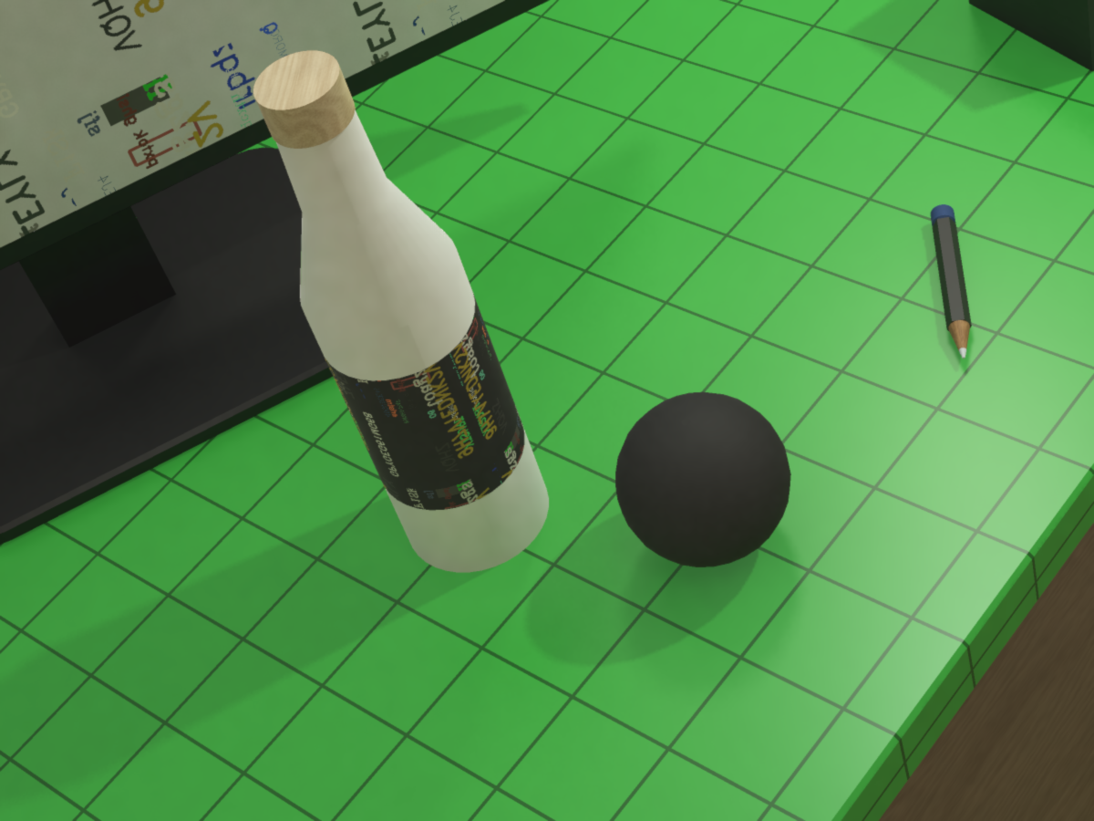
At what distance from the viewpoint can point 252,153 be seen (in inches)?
41.38

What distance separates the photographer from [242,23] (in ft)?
2.979

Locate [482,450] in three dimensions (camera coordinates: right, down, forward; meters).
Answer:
(-0.024, 0.015, 0.807)

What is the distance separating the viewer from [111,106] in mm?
906

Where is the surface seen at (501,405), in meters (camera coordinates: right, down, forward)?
(-0.017, -0.002, 0.809)

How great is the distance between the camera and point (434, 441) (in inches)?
31.22

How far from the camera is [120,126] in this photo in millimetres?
914

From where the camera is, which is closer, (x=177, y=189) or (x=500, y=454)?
(x=500, y=454)

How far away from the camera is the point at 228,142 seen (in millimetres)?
943

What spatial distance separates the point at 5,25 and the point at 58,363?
17.9cm

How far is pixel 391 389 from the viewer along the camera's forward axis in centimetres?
77.2

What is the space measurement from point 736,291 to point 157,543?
27.1 cm

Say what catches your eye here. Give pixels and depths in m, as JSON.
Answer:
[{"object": "bottle", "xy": [401, 332], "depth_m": 0.752}]

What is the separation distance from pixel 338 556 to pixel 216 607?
0.054 m

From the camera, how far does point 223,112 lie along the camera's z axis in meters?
0.931

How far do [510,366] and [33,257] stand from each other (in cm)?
22.1

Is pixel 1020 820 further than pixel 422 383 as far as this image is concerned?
Yes

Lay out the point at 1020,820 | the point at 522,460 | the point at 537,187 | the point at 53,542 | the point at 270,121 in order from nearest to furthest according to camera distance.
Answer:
the point at 270,121
the point at 522,460
the point at 53,542
the point at 537,187
the point at 1020,820
